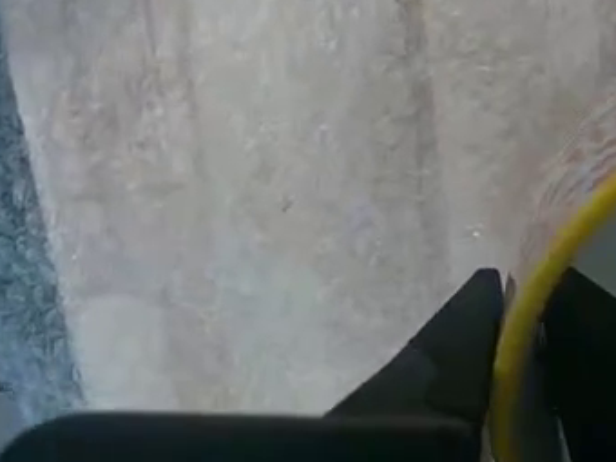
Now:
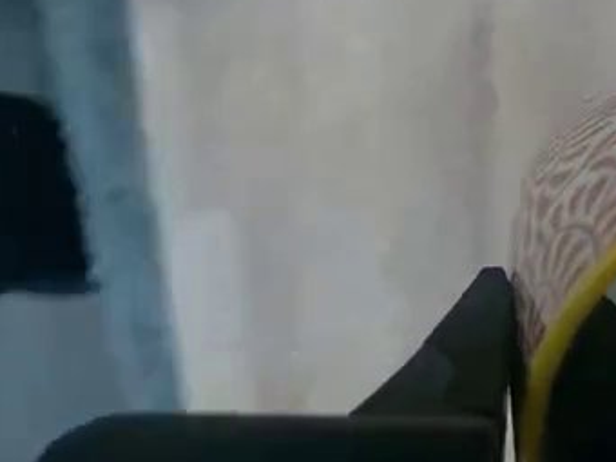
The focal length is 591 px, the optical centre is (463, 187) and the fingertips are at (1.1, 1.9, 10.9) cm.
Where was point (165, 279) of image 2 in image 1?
[70, 366]
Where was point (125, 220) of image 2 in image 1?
[21, 309]
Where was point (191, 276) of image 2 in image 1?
[100, 365]
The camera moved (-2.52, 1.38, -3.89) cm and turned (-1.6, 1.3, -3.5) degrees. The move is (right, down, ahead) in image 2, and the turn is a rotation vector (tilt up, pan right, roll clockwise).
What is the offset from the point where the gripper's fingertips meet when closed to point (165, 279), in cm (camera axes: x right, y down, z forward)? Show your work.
Match in image 1: (70, 366)
Lens distortion: small
With the camera's turn undone = (70, 366) rotated by (1.6, -1.3, 3.5) degrees = (44, 326)
Shift in x = 44 - 165 = -121 px
Pixels from centre = 44 - 463 = -419 px
Depth = (focal length × move right - pixels from centre × move ahead) / shift = (591 × (-2.52) - (-419) × (-3.89)) / (-121) = (-1489.32 - 1629.91) / (-121) = -3119.23 / (-121) = 25.8 cm
Right of the camera = (x - centre x) × depth / focal length = (165 - 463) × 25.8 / 591 = -13.0 cm
Down from the camera = (y - centre y) × depth / focal length = (279 - 187) × 25.8 / 591 = 4.0 cm
From the fingertips = (right, down, depth) - fingertips = (-13.0, 4.0, 25.8) - (1.1, 1.9, 10.9) = (-14.1, 2.1, 14.9) cm
Would the fingertips close on that exact spot? no
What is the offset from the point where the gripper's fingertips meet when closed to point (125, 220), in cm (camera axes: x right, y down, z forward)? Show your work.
Match in image 1: (21, 309)
Lens distortion: small
With the camera's turn undone = (21, 309) rotated by (1.6, -1.3, 3.5) degrees = (-4, 266)
Shift in x = -4 - 125 = -129 px
Pixels from centre = -4 - 463 = -467 px
Depth = (focal length × move right - pixels from centre × move ahead) / shift = (591 × (-2.52) - (-467) × (-3.89)) / (-129) = (-1489.32 - 1816.63) / (-129) = -3305.95 / (-129) = 25.6 cm
Right of the camera = (x - centre x) × depth / focal length = (125 - 463) × 25.6 / 591 = -14.6 cm
Down from the camera = (y - centre y) × depth / focal length = (220 - 187) × 25.6 / 591 = 1.4 cm
From the fingertips = (right, down, depth) - fingertips = (-14.6, 1.4, 25.6) - (1.1, 1.9, 10.9) = (-15.7, -0.5, 14.7) cm
Would the fingertips close on that exact spot? no
